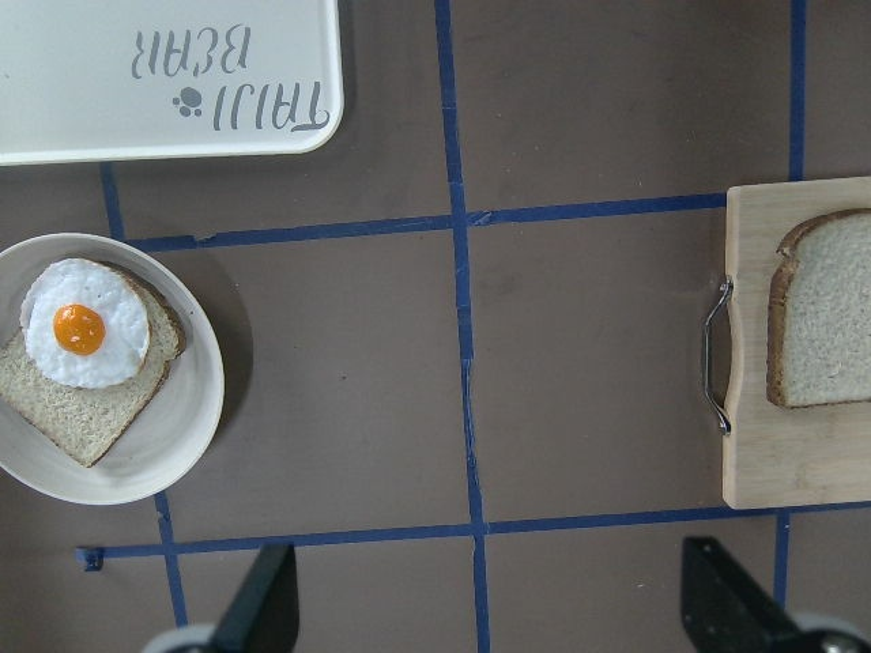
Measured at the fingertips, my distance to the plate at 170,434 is 38.1 cm.
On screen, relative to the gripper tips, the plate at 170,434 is higher.
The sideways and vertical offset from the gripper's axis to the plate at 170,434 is 21.4 cm to the left and 5.8 cm down.
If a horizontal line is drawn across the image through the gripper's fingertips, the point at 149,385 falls above it.
